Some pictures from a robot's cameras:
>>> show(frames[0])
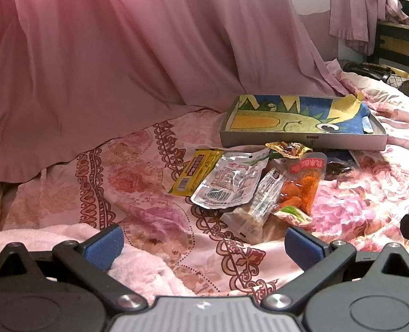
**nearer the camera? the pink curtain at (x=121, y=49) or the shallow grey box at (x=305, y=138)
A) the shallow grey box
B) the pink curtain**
A

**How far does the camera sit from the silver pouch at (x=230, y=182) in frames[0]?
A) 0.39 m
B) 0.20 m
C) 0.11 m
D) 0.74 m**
A

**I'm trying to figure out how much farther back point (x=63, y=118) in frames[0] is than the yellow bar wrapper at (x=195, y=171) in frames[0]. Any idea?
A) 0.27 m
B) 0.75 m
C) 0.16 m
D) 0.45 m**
C

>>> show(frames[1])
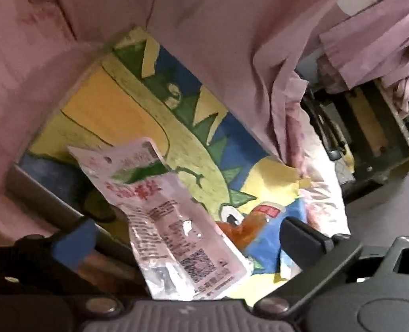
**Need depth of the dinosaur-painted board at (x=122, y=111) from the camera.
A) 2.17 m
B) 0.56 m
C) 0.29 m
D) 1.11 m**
C

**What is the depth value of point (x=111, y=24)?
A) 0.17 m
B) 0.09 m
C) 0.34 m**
C

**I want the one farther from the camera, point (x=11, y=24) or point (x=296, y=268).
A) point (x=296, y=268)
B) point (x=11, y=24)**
A

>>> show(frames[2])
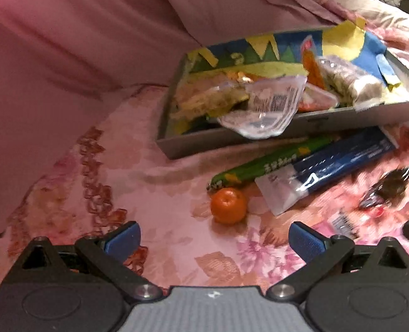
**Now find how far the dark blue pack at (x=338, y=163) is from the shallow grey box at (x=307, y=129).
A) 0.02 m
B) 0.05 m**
B

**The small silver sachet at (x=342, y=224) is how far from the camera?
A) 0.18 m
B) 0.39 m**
A

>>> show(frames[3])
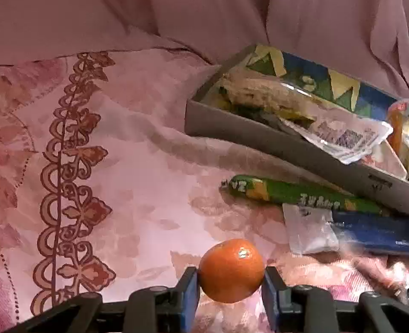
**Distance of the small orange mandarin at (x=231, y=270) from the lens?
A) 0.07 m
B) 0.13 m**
B

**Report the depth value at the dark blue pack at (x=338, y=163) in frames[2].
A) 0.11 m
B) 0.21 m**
B

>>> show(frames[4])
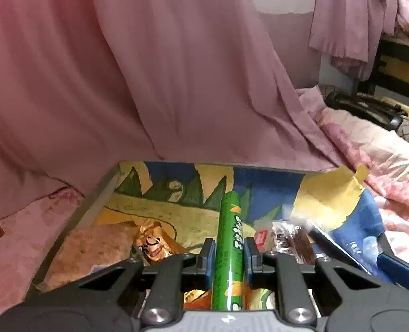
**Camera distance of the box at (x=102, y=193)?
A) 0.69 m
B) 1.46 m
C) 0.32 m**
C

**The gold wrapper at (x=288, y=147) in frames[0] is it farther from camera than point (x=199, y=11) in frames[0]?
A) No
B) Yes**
A

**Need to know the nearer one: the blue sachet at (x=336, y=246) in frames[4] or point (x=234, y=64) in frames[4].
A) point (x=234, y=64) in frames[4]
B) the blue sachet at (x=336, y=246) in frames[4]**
B

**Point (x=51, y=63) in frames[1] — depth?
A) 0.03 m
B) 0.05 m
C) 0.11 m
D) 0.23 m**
D

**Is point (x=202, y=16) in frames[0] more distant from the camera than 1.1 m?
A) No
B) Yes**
A

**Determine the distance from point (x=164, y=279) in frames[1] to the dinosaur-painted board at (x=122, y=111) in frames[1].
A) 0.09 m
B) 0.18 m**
B

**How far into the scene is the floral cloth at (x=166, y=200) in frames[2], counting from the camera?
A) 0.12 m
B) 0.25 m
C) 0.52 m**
B

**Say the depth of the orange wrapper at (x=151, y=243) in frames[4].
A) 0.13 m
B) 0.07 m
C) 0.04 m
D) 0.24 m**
D

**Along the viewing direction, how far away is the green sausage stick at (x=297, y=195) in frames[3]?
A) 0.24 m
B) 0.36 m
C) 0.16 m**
A

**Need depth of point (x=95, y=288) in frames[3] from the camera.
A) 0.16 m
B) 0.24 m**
A

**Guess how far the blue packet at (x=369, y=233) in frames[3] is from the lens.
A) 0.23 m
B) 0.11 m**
A

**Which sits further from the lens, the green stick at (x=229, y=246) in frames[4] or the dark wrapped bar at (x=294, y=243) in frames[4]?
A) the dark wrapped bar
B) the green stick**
A

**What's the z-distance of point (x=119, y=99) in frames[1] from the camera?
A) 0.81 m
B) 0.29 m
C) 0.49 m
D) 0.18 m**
B

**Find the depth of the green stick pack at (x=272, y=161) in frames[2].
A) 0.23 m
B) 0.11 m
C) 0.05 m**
A

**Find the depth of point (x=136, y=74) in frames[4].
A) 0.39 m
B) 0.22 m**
A

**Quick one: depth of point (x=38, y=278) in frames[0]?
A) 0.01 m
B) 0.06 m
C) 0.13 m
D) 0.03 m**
B

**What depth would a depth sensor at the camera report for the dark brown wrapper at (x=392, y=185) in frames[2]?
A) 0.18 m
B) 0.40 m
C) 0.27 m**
A

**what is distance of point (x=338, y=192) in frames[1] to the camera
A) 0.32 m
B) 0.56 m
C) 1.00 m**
B

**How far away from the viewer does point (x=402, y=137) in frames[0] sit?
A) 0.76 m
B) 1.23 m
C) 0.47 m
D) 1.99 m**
C

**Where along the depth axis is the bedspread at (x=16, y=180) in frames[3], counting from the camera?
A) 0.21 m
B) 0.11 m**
A

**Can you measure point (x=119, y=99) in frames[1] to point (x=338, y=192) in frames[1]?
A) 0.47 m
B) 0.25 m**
A

